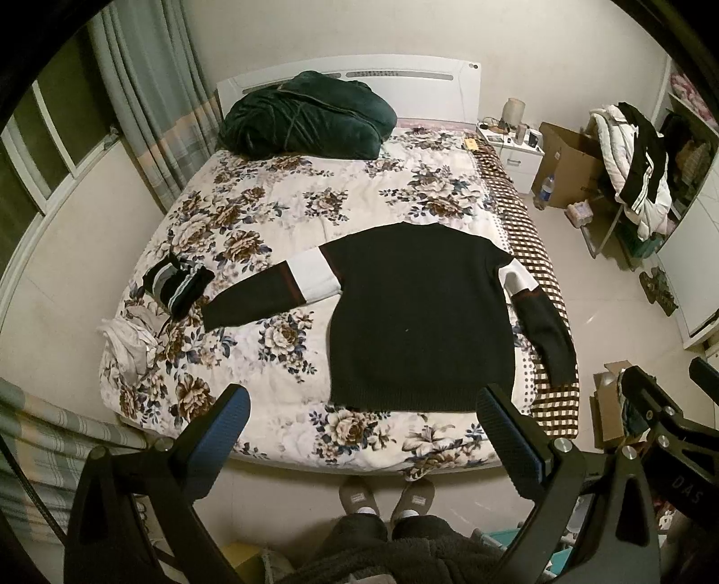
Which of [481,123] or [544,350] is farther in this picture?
[481,123]

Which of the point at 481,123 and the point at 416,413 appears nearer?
the point at 416,413

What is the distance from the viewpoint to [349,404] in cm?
60.7

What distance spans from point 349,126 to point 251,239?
69.3cm

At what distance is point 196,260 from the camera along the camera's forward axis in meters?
0.86

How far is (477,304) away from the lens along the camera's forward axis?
2.234ft

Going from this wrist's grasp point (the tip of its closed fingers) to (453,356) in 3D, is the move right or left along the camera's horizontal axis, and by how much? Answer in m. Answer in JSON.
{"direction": "right", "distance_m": 0.217}

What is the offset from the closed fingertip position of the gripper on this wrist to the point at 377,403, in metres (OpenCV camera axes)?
(0.037, 0.191, 0.471)

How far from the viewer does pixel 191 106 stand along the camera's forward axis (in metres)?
1.07

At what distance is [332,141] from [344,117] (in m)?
0.14

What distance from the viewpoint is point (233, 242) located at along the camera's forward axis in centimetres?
88.6

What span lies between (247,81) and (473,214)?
156.5cm

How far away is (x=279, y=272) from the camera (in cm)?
79.7

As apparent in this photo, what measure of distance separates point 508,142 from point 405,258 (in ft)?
4.08

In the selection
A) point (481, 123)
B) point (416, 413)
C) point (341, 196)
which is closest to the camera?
point (416, 413)

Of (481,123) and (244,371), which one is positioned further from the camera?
(481,123)

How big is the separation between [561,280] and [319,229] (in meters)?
1.32

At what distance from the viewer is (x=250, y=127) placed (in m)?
1.04

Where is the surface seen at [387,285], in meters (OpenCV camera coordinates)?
(0.071, -0.049, 0.745)

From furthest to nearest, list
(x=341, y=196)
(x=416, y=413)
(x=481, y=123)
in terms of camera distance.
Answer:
(x=481, y=123)
(x=341, y=196)
(x=416, y=413)

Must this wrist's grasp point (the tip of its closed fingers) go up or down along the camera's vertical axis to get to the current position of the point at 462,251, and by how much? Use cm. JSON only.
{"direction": "up", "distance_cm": 19.4}

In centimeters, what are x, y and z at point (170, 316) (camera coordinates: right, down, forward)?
(-61.3, 3.8, 73.1)

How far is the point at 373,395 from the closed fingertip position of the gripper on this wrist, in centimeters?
50.9

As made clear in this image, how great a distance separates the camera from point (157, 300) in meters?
0.77

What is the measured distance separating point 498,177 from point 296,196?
0.88m

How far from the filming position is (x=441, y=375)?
0.60 meters

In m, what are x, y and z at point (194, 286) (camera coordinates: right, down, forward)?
(-0.511, -0.053, 0.737)
